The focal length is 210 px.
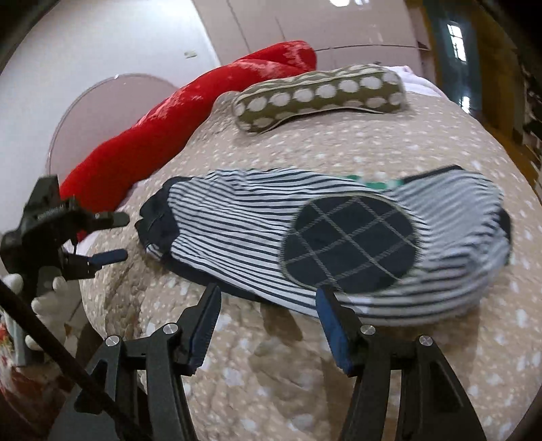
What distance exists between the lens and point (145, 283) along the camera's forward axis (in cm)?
22.3

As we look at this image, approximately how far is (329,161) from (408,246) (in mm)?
185

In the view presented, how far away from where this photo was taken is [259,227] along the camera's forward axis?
0.194 meters

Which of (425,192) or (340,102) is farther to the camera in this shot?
(340,102)

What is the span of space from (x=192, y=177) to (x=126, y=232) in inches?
7.99

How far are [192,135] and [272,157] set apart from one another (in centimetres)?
40.3

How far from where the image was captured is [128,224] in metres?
0.361

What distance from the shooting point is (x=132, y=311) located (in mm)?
201

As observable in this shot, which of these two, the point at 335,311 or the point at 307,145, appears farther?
the point at 307,145

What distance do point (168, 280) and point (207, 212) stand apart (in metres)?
0.089

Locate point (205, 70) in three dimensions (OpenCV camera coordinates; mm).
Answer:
(-674, -1797, 1700)

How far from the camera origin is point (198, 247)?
20.5 cm

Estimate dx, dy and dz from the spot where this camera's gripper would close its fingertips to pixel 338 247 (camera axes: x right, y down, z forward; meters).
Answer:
(0.053, -0.026, 0.021)

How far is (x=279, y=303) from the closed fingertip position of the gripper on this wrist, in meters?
0.023

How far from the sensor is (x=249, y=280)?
165 millimetres

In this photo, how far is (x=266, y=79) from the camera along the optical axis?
740mm

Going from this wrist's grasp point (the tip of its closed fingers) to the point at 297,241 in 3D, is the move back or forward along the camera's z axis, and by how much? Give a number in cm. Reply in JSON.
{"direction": "forward", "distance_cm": 4.1}

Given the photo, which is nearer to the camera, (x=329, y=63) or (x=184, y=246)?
(x=184, y=246)

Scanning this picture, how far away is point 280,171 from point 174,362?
190 mm

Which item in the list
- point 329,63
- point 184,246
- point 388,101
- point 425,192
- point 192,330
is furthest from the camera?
point 329,63

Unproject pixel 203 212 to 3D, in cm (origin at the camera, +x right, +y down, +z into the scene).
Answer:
(-7.1, -2.4, 22.5)

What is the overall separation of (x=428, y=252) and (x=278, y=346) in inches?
4.73

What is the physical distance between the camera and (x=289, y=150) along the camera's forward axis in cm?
32.8

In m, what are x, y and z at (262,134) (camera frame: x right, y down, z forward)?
(-0.012, -0.229, 0.445)

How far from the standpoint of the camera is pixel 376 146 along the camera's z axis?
0.264m

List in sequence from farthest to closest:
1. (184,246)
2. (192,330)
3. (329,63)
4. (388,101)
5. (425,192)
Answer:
(329,63) → (388,101) → (184,246) → (425,192) → (192,330)

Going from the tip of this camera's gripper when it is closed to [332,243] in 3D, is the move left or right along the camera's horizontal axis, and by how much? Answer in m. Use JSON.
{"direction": "right", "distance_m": 0.049}
